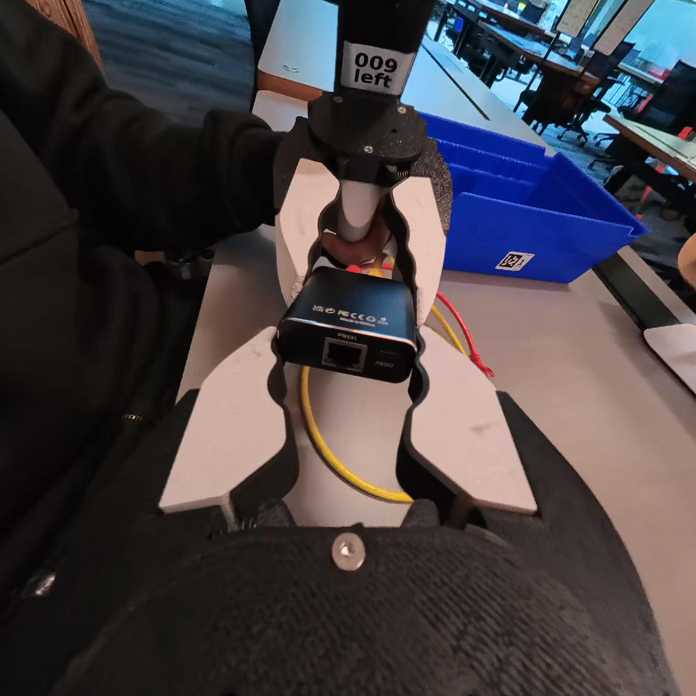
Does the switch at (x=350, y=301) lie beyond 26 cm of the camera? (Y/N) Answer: N
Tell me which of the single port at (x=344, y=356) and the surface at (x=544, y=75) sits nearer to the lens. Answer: The single port at (x=344, y=356) is closer.
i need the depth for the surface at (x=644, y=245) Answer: Somewhere near 263.9 cm.
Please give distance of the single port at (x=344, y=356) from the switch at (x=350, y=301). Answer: roughly 2.5 cm
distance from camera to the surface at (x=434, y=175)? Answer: 17.5 cm, roughly.
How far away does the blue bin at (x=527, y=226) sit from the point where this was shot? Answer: Looks like 33.3 cm.
